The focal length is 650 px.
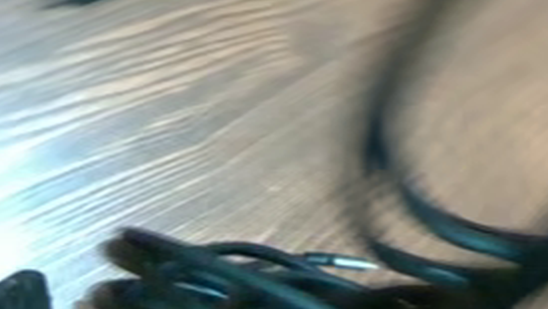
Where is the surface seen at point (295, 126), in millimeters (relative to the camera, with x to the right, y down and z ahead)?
(17, -21, 466)

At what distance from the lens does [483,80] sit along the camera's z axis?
0.563m

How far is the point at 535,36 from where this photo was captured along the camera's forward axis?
61.7 centimetres

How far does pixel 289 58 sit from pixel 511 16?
0.871 feet

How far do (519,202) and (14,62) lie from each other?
39.2 centimetres

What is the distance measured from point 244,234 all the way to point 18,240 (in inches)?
5.09

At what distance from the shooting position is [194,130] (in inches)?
17.01

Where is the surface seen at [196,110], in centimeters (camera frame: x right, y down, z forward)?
(-5.0, -3.0, 43.7)

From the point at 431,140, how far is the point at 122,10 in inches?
9.99

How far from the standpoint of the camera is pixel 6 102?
39.0cm

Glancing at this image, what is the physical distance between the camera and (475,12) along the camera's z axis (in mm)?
592

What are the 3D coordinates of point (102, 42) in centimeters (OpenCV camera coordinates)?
(-11.0, -7.3, 42.7)

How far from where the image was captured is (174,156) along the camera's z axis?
1.378 ft

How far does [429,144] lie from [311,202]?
0.122m

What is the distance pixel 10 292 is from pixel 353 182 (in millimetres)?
390

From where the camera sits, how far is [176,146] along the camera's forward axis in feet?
1.387

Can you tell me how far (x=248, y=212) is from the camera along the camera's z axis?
1.400ft

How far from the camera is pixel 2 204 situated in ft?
1.216
